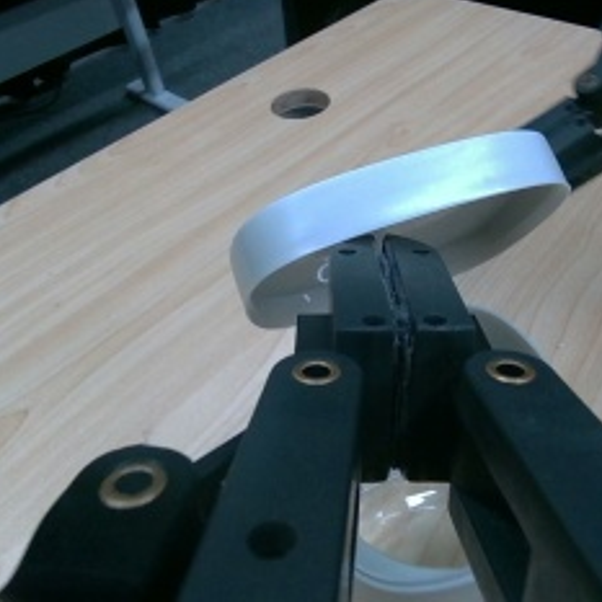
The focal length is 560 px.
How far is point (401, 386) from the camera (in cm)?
8.7
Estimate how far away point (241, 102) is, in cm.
48.0
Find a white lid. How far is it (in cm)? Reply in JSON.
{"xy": [458, 195], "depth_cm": 11.1}
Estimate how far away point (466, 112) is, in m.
0.438
